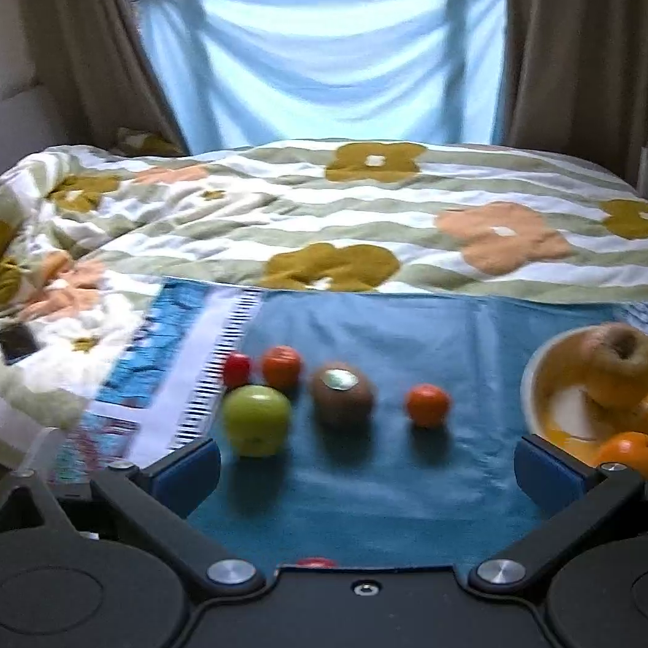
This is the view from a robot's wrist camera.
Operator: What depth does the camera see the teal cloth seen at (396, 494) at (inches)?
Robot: roughly 12.6 inches
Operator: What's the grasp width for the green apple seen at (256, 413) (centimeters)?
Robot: roughly 5.0 centimeters
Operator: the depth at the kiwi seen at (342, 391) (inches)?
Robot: roughly 13.7 inches
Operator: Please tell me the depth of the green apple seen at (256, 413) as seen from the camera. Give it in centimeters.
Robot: roughly 32.5 centimeters
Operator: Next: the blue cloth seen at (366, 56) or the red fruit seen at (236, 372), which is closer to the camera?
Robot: the red fruit
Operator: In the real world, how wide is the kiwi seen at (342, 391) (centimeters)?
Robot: roughly 4.9 centimeters
